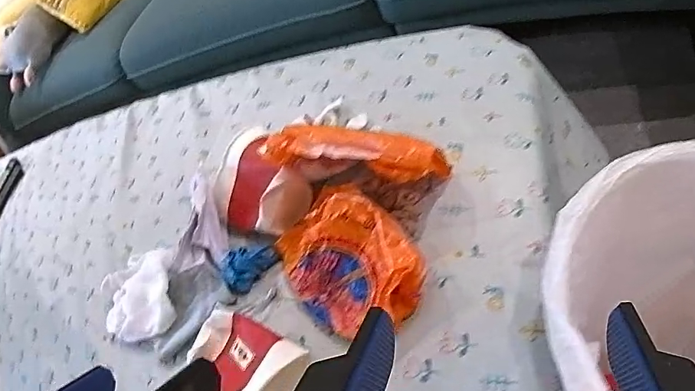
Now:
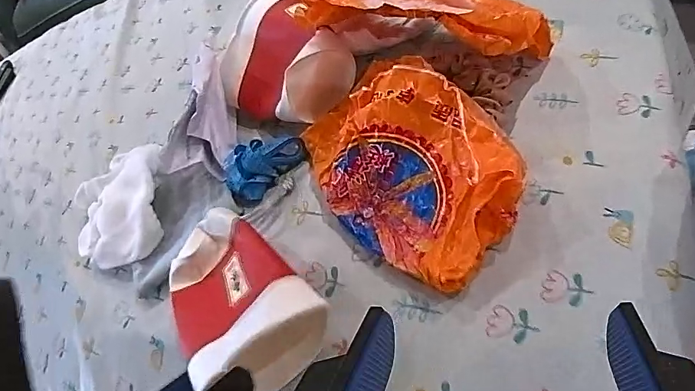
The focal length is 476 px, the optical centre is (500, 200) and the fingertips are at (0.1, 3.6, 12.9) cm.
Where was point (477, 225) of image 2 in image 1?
[394, 304]
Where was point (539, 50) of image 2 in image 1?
[440, 173]
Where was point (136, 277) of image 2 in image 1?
[156, 348]
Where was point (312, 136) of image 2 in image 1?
[282, 245]
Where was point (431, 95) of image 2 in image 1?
[359, 214]
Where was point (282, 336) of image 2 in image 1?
[279, 379]
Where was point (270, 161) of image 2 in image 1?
[255, 262]
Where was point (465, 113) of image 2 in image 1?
[382, 227]
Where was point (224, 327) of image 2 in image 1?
[239, 386]
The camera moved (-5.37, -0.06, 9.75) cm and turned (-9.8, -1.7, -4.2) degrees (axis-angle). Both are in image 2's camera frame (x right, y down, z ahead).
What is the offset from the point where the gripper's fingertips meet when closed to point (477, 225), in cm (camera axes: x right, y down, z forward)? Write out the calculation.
Match in image 1: (394, 304)
Lens distortion: too large to triangulate
Depth by eye ≈ 21.2 cm
Right of the camera = (x - centre x) × depth / focal length = (477 - 500) × 21.2 / 476 = -1.0 cm
Down from the camera = (y - centre y) × depth / focal length = (225 - 200) × 21.2 / 476 = 1.1 cm
Offset = (right, down, depth) - fingertips = (-1.0, 1.1, 21.2) - (0.1, 3.6, 12.9) = (-1.1, -2.5, 8.3) cm
Between the fingers? no
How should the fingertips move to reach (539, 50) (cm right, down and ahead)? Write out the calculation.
Match in image 1: (440, 173)
Lens distortion: small
With the camera's turn undone = (440, 173) rotated by (9.8, 1.7, 4.2) degrees = (458, 86)
Shift in x = 458 - 539 = -81 px
Pixels from centre = 458 - 500 = -42 px
Depth = (focal length × move right - pixels from centre × move ahead) / shift = (476 × (-5.37) - (-42) × 9.75) / (-81) = (-2556.12 - (-409.5)) / (-81) = -2146.62 / (-81) = 26.5 cm
Right of the camera ≈ 2.2 cm
Down from the camera ≈ -8.6 cm
Offset = (right, down, depth) - fingertips = (2.2, -8.6, 26.5) - (0.1, 3.6, 12.9) = (2.1, -12.2, 13.6) cm
Between the fingers? no
